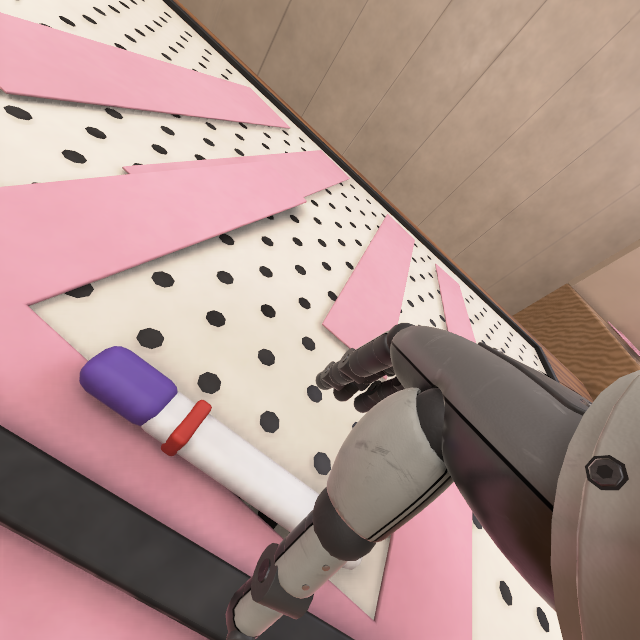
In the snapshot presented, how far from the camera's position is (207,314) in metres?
0.253

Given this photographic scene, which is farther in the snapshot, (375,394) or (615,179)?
(615,179)

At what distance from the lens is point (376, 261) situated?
0.537 meters

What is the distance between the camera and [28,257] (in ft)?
0.624

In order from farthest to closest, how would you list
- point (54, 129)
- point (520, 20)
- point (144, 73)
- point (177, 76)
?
point (520, 20)
point (177, 76)
point (144, 73)
point (54, 129)

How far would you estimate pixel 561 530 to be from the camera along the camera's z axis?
0.127ft

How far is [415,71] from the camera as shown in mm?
1657

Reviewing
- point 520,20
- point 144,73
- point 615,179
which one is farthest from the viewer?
point 615,179

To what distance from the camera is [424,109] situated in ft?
5.694

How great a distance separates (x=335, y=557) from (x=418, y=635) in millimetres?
204

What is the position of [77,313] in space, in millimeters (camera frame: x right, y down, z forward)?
(-157, -4, 193)

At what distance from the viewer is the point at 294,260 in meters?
0.386

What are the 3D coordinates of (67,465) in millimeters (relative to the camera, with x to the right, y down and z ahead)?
(-125, 72, 148)

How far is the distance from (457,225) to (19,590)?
229.6 cm

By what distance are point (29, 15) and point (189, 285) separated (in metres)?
0.406

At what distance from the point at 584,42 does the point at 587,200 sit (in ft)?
2.521

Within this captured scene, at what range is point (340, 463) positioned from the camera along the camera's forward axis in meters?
0.079

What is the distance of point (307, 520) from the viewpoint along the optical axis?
8.5 centimetres

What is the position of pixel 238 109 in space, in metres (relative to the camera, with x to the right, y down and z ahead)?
(-0.154, -0.397, 0.564)

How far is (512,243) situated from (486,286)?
13.25 inches

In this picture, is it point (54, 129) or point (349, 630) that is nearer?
point (349, 630)

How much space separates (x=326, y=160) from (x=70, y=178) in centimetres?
58.3

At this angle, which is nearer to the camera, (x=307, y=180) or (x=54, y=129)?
(x=54, y=129)
